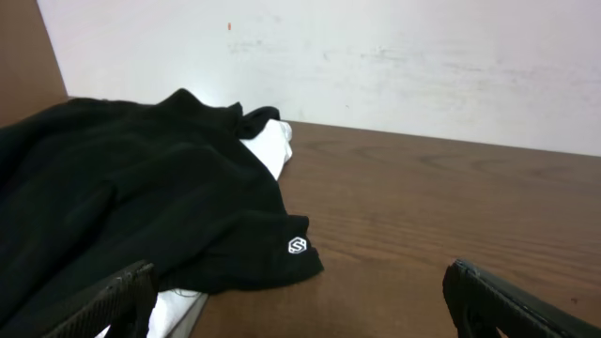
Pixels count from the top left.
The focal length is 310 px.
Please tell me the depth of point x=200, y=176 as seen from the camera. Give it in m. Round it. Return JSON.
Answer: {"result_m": 0.33}
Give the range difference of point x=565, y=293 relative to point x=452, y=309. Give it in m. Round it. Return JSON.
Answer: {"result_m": 0.22}
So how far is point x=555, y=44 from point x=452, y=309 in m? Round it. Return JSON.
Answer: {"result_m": 0.62}
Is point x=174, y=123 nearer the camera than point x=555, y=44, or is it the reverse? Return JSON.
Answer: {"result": "point x=174, y=123"}
